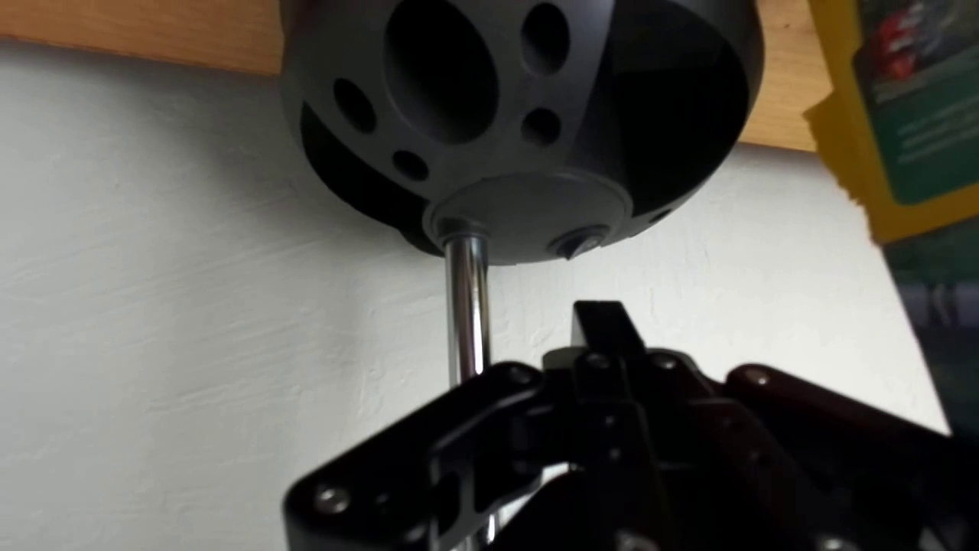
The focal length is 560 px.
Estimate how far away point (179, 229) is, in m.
0.246
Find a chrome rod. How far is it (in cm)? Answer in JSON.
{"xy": [466, 306], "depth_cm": 17.4}
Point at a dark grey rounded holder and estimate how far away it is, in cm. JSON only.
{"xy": [528, 207], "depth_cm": 17.2}
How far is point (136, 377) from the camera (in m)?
0.223
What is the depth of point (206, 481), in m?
0.217
